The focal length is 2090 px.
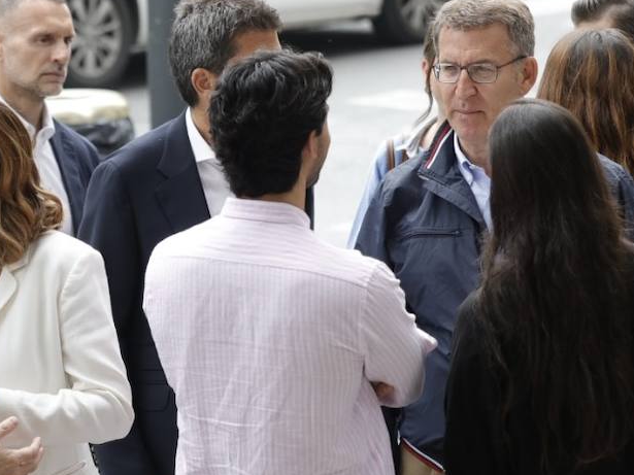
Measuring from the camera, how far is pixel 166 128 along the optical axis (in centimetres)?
466

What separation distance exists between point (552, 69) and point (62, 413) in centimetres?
134

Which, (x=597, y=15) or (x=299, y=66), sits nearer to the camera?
(x=299, y=66)

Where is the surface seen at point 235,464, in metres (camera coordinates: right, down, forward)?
(-0.15, 0.41, 3.75)

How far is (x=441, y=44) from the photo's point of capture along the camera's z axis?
4395 millimetres

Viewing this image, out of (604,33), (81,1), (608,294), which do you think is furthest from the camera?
(81,1)

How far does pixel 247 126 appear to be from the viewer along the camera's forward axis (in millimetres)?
3702

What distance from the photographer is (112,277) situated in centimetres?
459

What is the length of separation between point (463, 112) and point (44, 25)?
1475 millimetres

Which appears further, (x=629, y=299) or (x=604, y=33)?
(x=604, y=33)

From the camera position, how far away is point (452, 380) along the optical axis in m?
3.62

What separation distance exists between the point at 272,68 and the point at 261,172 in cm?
19

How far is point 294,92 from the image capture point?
3698mm

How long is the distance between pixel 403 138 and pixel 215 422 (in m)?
1.66

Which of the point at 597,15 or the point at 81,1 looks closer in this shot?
the point at 597,15

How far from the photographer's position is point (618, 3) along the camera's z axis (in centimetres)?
510

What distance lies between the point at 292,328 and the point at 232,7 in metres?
1.12

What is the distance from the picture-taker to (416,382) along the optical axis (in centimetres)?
379

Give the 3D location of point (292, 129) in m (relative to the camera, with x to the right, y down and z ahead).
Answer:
(-0.04, -0.19, 3.72)

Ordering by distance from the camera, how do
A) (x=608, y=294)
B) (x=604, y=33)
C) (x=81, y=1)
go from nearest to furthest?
(x=608, y=294) < (x=604, y=33) < (x=81, y=1)

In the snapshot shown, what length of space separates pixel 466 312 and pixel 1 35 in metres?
2.25

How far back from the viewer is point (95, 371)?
4.15 metres

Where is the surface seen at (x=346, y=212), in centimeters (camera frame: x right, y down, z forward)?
(16, -13, 1092)
